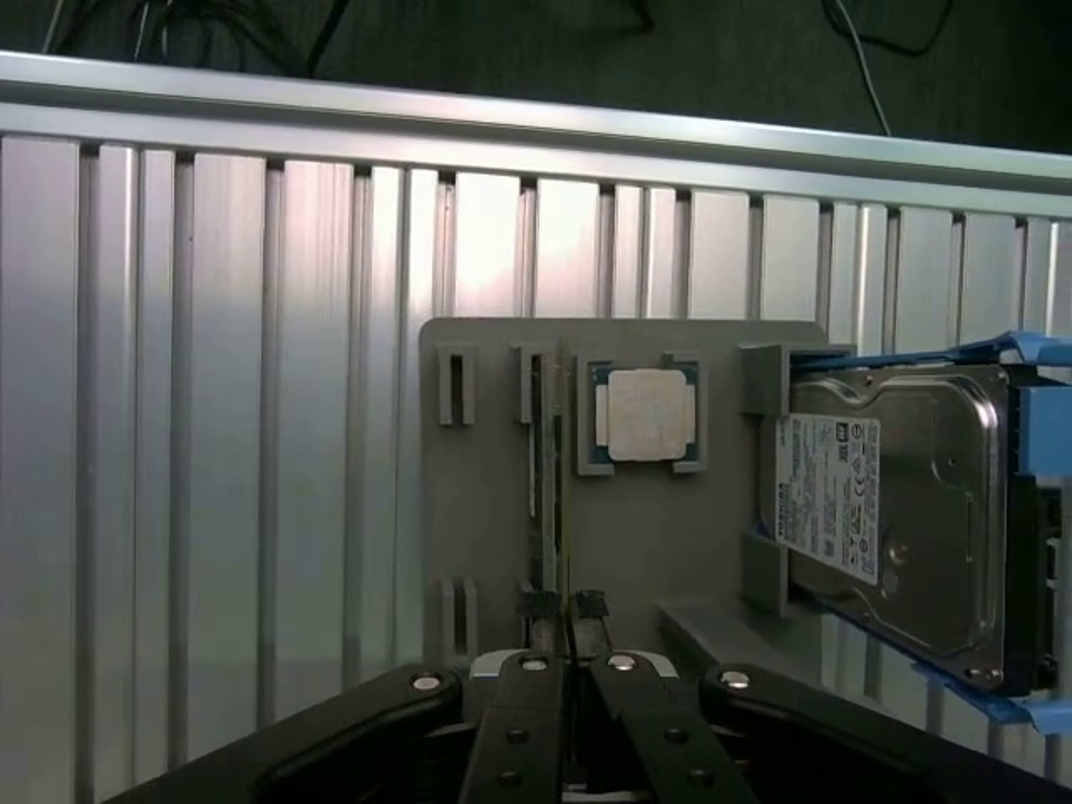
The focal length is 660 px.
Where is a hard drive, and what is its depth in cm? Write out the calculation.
Location: (913, 531)
Edges: (907, 650), (913, 367)
Size in the image = sqrt((913 - 907)^2 + (650 - 367)^2) = 283 px
Real size ≈ 9.9 cm
Distance = focal length * real size / size in the image = 660 * 9.9 / 283 = 23.1 cm
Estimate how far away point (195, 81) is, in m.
0.299
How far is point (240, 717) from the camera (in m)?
0.309
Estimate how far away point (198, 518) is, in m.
0.305
